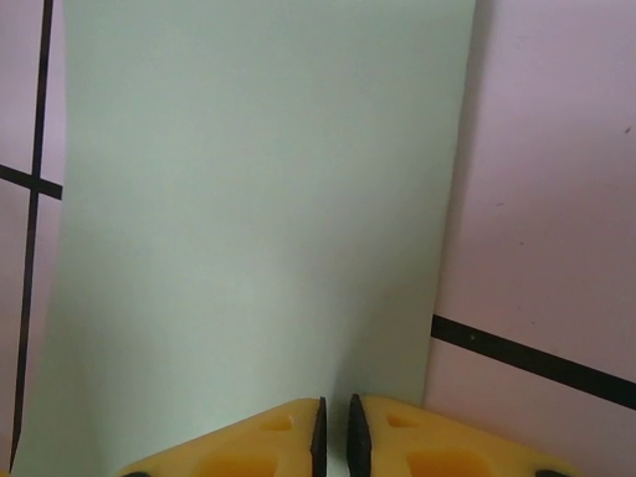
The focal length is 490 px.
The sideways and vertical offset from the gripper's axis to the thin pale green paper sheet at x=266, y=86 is 1.5 centimetres to the left and 5.7 centimetres up.
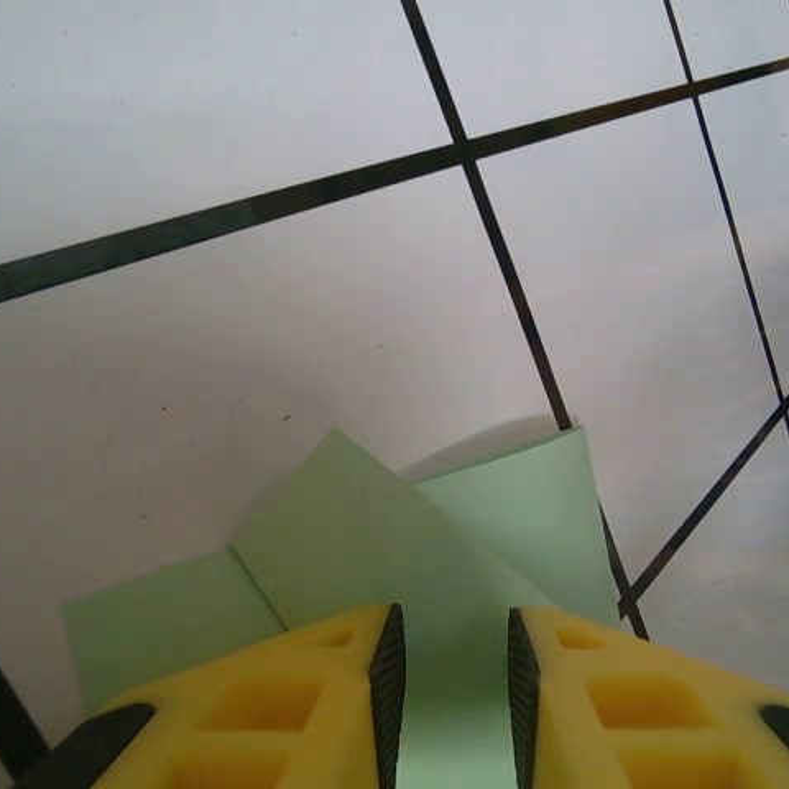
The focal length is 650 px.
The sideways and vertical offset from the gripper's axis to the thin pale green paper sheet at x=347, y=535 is 1.6 centimetres to the left and 1.3 centimetres up.
